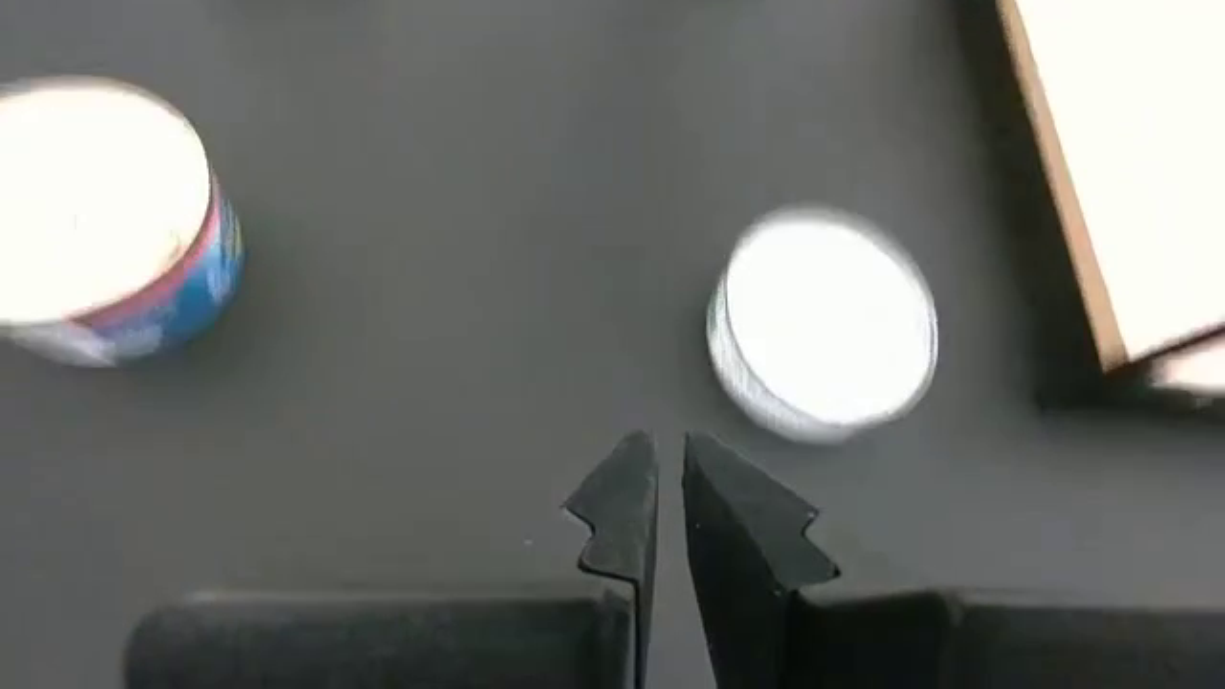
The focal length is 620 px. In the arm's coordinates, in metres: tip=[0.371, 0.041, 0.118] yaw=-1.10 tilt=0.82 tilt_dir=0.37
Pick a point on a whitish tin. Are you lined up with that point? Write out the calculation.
Whitish tin: at (824, 328)
Spot straight below the gripper: (604, 553)
Gap right in the image ≈ 0.079 m
Gap up in the image ≈ 0.080 m
Image right, in the arm's axes = (cos(yaw), sin(yaw)) = (cos(-1.10), sin(-1.10)) = (0.454, -0.891)
Image up, in the arm's axes = (-sin(yaw), cos(yaw)) = (0.891, 0.454)
Move = gap right × image right + gap up × image up = 0.079 × (0.454, -0.891) + 0.080 × (0.891, 0.454) = (0.107, -0.034) m
New position = tip + move = (0.371, 0.041) + (0.107, -0.034) = (0.478, 0.007) m
Length of the move = √(0.107² + (-0.034)²) = 0.112 m
Lined up (within 0.02 m)? 0.112 ≥ 0.02, so no
